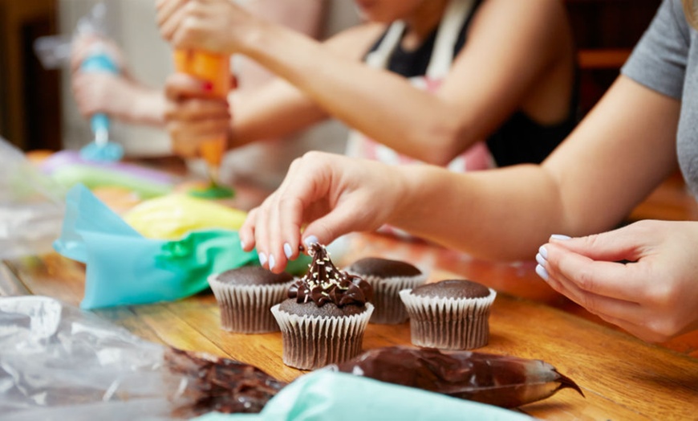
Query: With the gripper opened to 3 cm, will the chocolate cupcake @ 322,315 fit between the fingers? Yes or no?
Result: No
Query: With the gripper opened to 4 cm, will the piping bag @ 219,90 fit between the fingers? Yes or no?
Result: No
